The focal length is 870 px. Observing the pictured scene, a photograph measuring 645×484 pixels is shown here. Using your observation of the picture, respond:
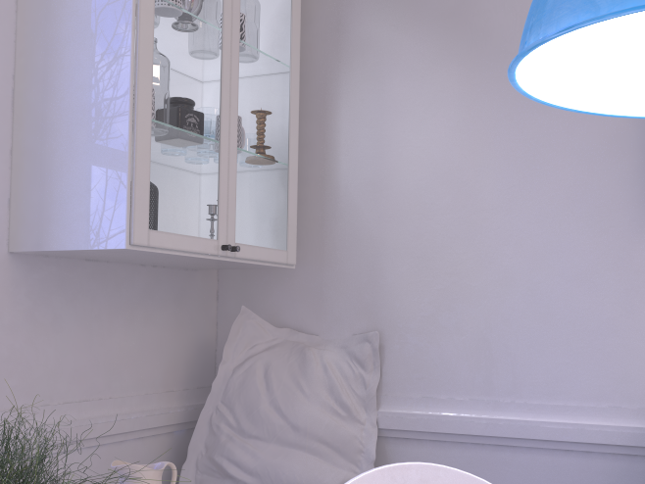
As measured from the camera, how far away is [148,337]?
2797 mm

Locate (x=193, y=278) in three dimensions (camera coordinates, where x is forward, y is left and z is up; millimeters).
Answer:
(3016, 440, -127)

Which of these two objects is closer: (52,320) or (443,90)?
(52,320)

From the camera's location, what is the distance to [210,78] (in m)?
2.45

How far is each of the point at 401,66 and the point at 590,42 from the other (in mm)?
1548

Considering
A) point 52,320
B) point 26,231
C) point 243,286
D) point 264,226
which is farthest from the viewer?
point 243,286

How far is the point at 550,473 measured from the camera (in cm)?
253

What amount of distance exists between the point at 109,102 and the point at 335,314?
3.56 ft

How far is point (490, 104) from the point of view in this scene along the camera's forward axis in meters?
2.72

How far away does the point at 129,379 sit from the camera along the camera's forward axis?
2.71 metres

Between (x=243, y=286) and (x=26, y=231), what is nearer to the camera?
(x=26, y=231)

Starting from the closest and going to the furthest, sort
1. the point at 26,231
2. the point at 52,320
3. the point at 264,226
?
the point at 26,231 < the point at 52,320 < the point at 264,226

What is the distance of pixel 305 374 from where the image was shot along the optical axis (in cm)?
280

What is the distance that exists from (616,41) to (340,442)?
1701 millimetres

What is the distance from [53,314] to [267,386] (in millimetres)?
712

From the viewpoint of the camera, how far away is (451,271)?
2.73 m

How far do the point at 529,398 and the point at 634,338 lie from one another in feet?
1.18

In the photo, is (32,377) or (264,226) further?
(264,226)

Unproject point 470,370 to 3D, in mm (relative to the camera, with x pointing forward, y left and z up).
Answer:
(2677, -460, -402)

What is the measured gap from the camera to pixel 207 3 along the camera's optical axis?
2.45 meters

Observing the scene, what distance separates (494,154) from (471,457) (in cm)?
95

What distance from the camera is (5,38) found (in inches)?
91.9

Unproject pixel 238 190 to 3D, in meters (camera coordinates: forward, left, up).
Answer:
(2.56, 0.24, 0.15)
